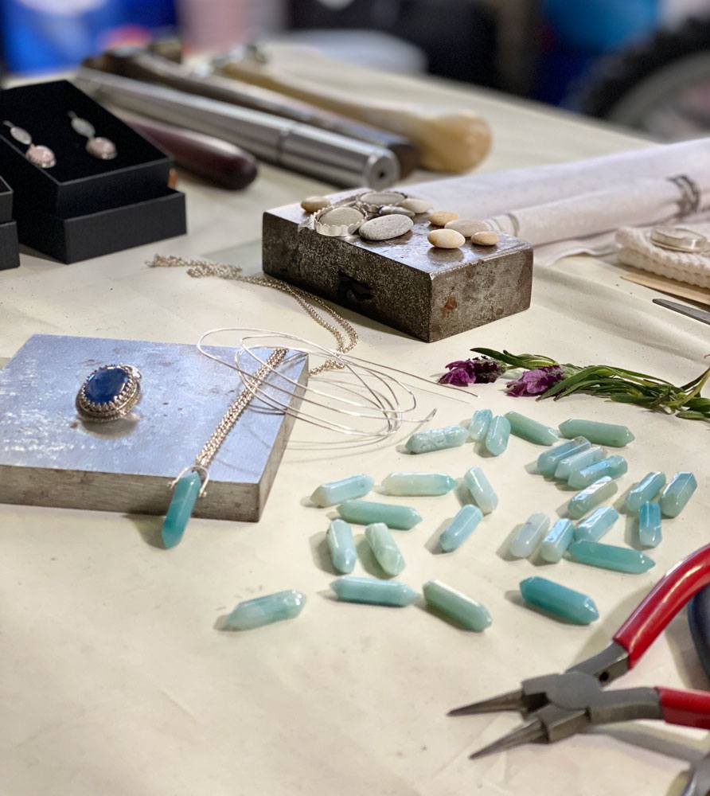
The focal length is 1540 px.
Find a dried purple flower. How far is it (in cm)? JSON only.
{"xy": [536, 381], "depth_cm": 57.5}
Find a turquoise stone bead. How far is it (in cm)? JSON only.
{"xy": [373, 591], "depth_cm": 46.5}
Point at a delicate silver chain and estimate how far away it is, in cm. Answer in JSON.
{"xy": [277, 285], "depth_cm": 66.8}
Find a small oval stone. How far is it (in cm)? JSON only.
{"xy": [385, 227], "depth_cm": 63.6}
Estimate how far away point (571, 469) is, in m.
0.52
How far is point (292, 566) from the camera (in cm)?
48.0
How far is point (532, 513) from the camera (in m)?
0.51
